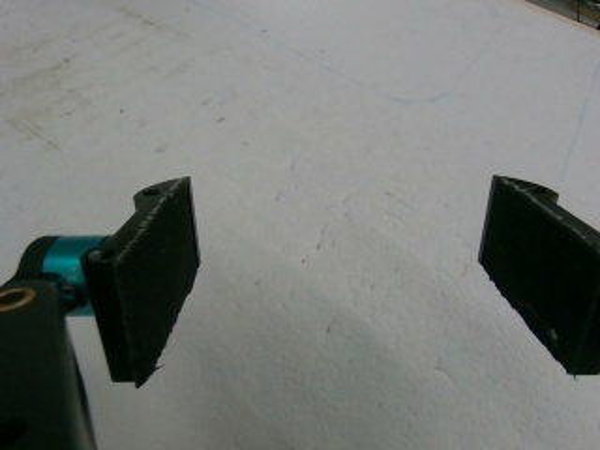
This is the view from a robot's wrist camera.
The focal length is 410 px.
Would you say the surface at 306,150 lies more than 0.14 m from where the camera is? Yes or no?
Yes

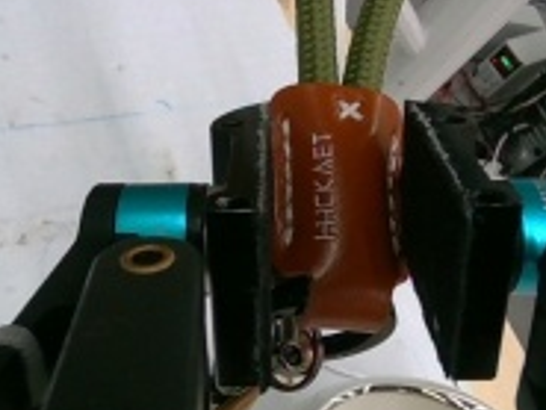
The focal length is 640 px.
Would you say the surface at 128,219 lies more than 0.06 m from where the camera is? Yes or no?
Yes

